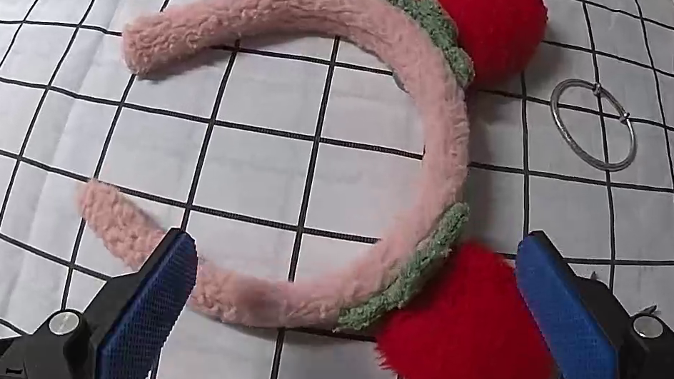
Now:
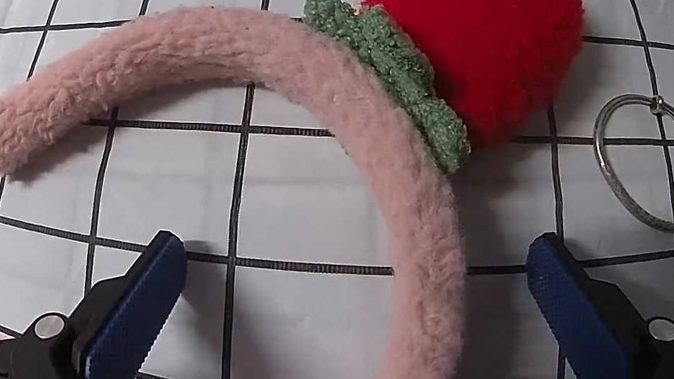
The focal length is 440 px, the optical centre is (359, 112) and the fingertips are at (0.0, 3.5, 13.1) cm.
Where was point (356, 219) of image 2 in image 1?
[399, 124]
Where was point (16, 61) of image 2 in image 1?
out of view
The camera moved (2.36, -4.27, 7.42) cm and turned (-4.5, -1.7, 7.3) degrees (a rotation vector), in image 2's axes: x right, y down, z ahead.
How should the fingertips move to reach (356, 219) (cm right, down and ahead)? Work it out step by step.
Match in image 1: (399, 124)
Lens distortion: small
With the camera's turn undone = (399, 124) rotated by (4.5, 1.7, -7.3) degrees = (411, 83)
Shift in y = 83 − 219 = -136 px
Pixels from centre = 83 − 112 = -29 px
Depth = (focal length × move down − pixels from centre × move ahead) ÷ shift = (440 × (-4.27) − (-29) × 7.42) ÷ (-136) = (-1878.8 − (-215.18)) ÷ (-136) = -1663.62 ÷ (-136) = 12.2 cm
Right of the camera = (x − centre x) × depth ÷ focal length = (356 − 359) × 12.2 ÷ 440 = -0.1 cm
Down from the camera = (y − centre y) × depth ÷ focal length = (219 − 112) × 12.2 ÷ 440 = 3.0 cm
Offset = (right, down, depth) − fingertips = (-0.1, 3.0, 12.2) − (0.0, 3.5, 13.1) = (-0.1, -0.5, -0.9) cm
Between the fingers? yes
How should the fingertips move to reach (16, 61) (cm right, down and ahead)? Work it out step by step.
Match in image 1: out of view, so can't triangulate
Depth by eye ≈ 13.7 cm
Right of the camera ≈ -13.8 cm
Down from the camera ≈ -2.1 cm
Offset = (right, down, depth) − fingertips = (-13.8, -2.1, 13.7) − (0.0, 3.5, 13.1) = (-13.8, -5.6, 0.6) cm
Between the fingers? no
